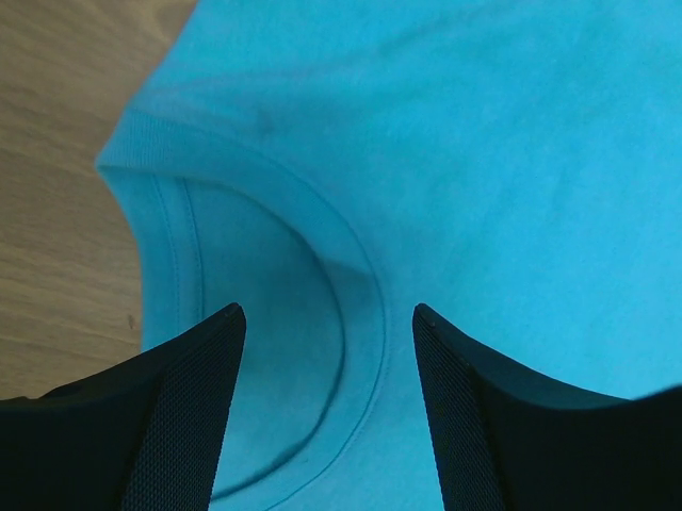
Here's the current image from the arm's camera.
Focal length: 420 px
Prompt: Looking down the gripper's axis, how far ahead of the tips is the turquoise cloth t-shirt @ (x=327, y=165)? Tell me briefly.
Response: About 44 millimeters.

